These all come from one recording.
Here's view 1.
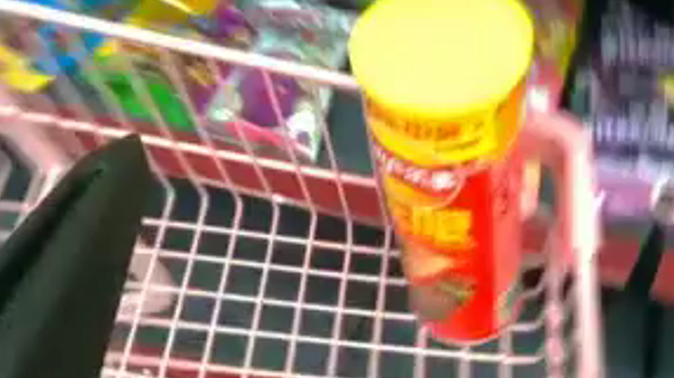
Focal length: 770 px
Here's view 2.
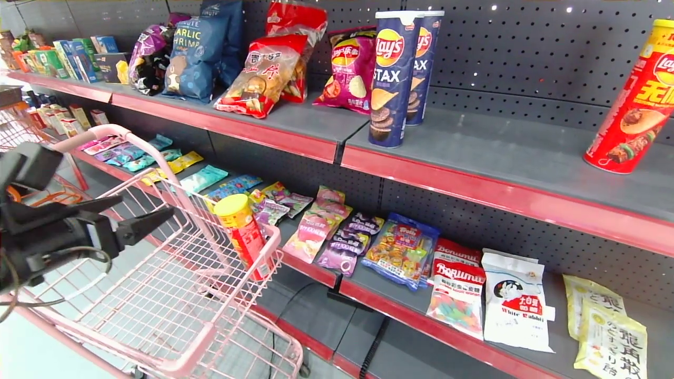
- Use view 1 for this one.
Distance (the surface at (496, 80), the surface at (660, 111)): 0.426 m.
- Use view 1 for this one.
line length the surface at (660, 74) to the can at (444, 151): 0.457 m.
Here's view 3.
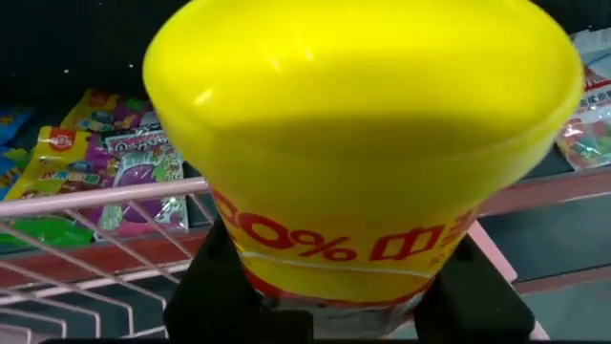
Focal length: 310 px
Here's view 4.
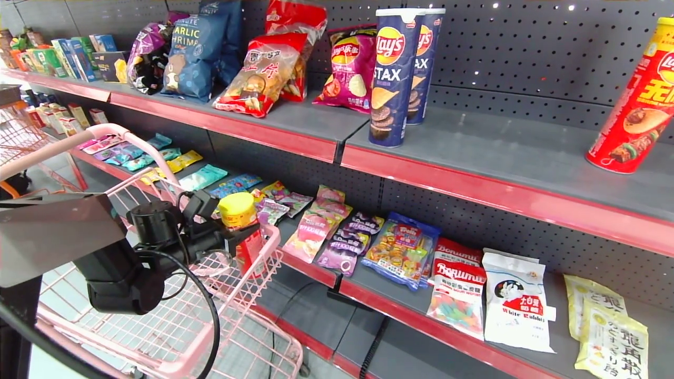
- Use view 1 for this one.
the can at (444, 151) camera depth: 0.303 m.
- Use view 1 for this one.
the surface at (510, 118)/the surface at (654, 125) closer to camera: The surface at (510, 118).
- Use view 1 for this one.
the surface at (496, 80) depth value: 0.290 m.
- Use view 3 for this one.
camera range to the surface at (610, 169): 0.423 m.
